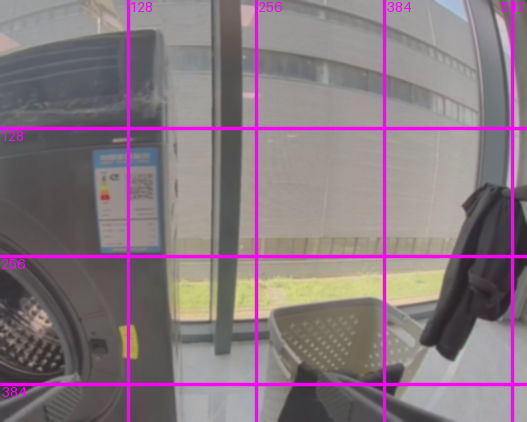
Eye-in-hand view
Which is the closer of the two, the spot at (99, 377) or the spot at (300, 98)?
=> The spot at (99, 377)
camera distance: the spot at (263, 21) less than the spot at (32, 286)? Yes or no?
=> No
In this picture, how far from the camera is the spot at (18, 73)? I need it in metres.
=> 0.150 meters
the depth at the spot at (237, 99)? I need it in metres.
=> 0.726 meters
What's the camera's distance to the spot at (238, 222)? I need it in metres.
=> 0.765 meters
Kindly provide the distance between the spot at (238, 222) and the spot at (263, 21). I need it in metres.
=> 0.716 meters
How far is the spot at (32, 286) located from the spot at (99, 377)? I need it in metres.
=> 0.146 meters
